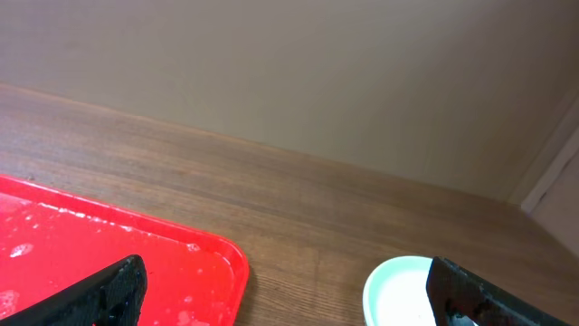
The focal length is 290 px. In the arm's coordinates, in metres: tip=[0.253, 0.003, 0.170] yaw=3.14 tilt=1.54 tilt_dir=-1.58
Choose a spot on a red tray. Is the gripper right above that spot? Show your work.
Red tray: pixel (67, 234)
Going straight down, the gripper lands: below the image
Gap right in the image ≈ -0.196 m
Gap up in the image ≈ 0.169 m
Image right, in the arm's axes = (cos(yaw), sin(yaw)) = (cos(3.14), sin(3.14)) = (-1.000, 0.002)
Image up, in the arm's axes = (-sin(yaw), cos(yaw)) = (-0.002, -1.000)
Move = gap right × image right + gap up × image up = -0.196 × (-1.000, 0.002) + 0.169 × (-0.002, -1.000) = (0.196, -0.169) m
Target = tip + move = (0.253, 0.003) + (0.196, -0.169) = (0.449, -0.166) m
Distance to move = √(0.196² + (-0.169)²) = 0.259 m
Lined up (within 0.02 m)? 0.259 ≥ 0.02, so no
